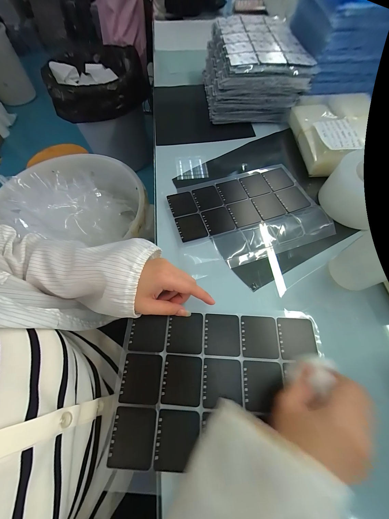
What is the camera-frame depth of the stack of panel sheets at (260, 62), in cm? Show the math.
Edges: (204, 69), (316, 68)
Physical span across the line of sight ≈ 28.2 cm
Span in pixels = √((316 − 204)² + (69 − 68)²) = 112 px
Focal length ≈ 190 px
Distance from the camera = focal length × physical span ÷ span in pixels = 190 × 28.2 ÷ 112 = 47.8 cm
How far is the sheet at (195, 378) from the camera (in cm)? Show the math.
Edges: (126, 353), (321, 353)
Physical span across the line of sight ≈ 25.4 cm
Span in pixels = 321 − 126 = 195 px
Distance from the camera = focal length × physical span ÷ span in pixels = 190 × 25.4 ÷ 195 = 24.7 cm
